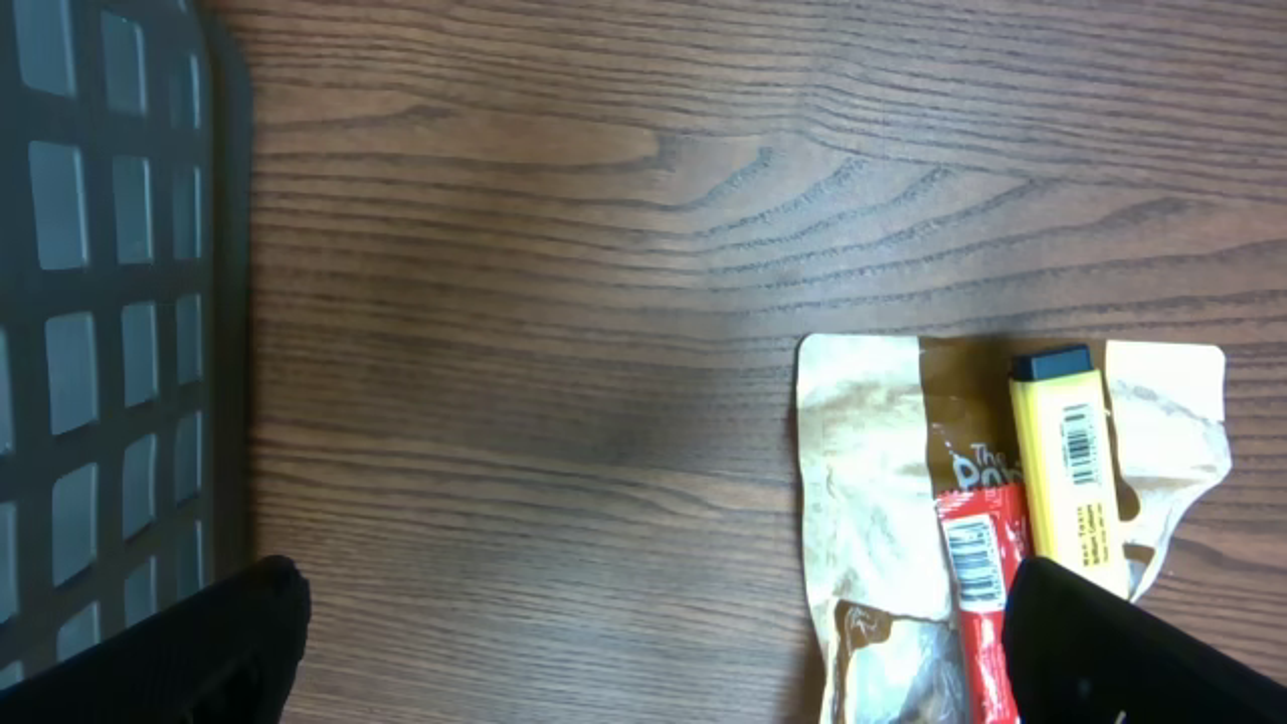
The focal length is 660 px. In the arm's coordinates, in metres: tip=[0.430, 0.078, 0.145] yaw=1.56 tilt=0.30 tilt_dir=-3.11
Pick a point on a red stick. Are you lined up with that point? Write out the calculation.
Red stick: at (976, 584)
Going straight down, the gripper lands at: (646, 388)
Gap right in the picture ≈ 0.113 m
Gap up in the picture ≈ -0.059 m
Picture right, in the arm's axes = (cos(yaw), sin(yaw)) = (cos(1.56), sin(1.56)) = (0.011, 1.000)
Picture up, in the arm's axes = (-sin(yaw), cos(yaw)) = (-1.000, 0.011)
Move = gap right × picture right + gap up × picture up = 0.113 × (0.011, 1.000) + (-0.059) × (-1.000, 0.011) = (0.060, 0.112) m
Goal = tip + move = (0.430, 0.078) + (0.060, 0.112) = (0.490, 0.190) m
Length of the move = √(0.060² + 0.112²) = 0.127 m
Lined up (within 0.02 m)? 0.127 ≥ 0.02, so no
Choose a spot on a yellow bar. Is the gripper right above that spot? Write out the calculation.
Yellow bar: at (1066, 473)
Going straight down, the gripper lands at: (646, 388)
Gap right in the picture ≈ 0.134 m
Gap up in the picture ≈ -0.018 m
Picture right, in the arm's axes = (cos(yaw), sin(yaw)) = (cos(1.56), sin(1.56)) = (0.011, 1.000)
Picture up, in the arm's axes = (-sin(yaw), cos(yaw)) = (-1.000, 0.011)
Move = gap right × picture right + gap up × picture up = 0.134 × (0.011, 1.000) + (-0.018) × (-1.000, 0.011) = (0.019, 0.134) m
Goal = tip + move = (0.430, 0.078) + (0.019, 0.134) = (0.449, 0.212) m
Length of the move = √(0.019² + 0.134²) = 0.135 m
Lined up (within 0.02 m)? 0.135 ≥ 0.02, so no
